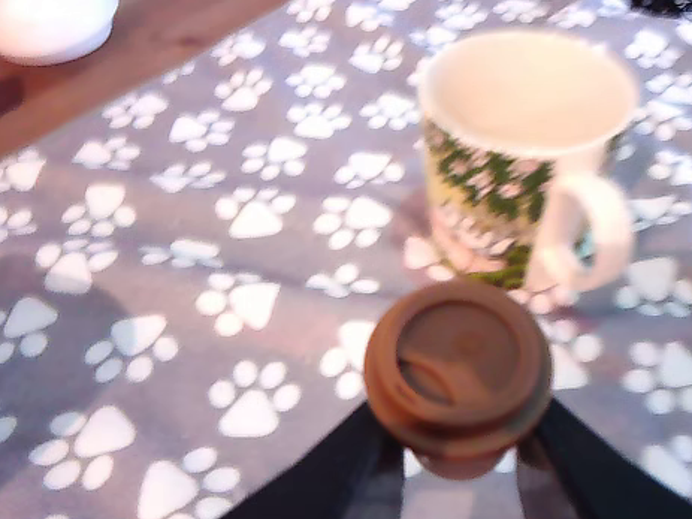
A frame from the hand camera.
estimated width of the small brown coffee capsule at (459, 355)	2.8 centimetres.
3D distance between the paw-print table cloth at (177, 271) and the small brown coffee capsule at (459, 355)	19.3 centimetres.
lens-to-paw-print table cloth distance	26.8 centimetres.
